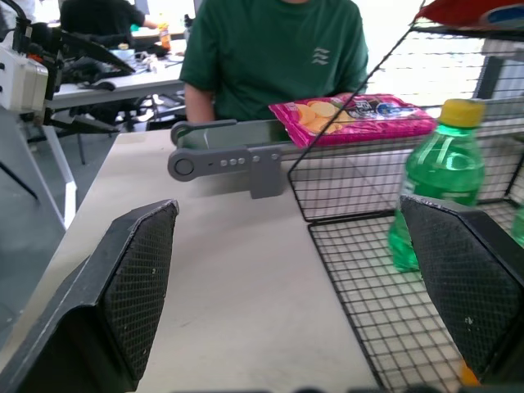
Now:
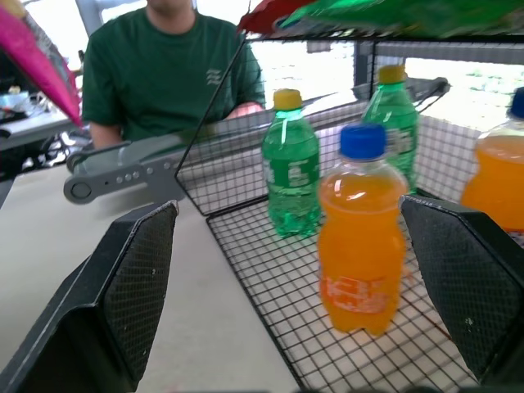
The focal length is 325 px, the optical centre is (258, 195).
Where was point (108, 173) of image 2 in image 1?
[214, 154]
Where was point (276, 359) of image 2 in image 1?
out of view
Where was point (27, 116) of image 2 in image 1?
[131, 73]
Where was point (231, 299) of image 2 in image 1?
[338, 338]
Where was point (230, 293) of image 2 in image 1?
[337, 330]
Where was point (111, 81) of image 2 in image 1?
[216, 47]
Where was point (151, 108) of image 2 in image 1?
[250, 81]
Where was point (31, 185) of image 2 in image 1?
[130, 147]
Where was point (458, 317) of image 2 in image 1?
on the gripper
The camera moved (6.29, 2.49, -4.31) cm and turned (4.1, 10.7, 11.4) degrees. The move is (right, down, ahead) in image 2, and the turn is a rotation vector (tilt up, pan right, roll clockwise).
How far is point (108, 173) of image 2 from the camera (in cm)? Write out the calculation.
Same point in image 1: (214, 154)
Lens distortion: small
Corrected for the turn = (214, 154) rotated by (-4.1, -10.7, -11.4) degrees = (145, 192)
Parallax in x = 145 - 108 = 37 px
Pixels from centre = 145 - 258 = -113 px
Depth = (focal length · move right - pixels from centre · move ahead) / parallax = (325 · 6.29 - (-113) · (-4.31)) / 37 = (2044.25 - 487.03) / 37 = 1557.22 / 37 = 42.1 cm
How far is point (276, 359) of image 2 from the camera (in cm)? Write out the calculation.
Same point in image 1: out of view, so can't triangulate
Estimated depth ≈ 23.9 cm
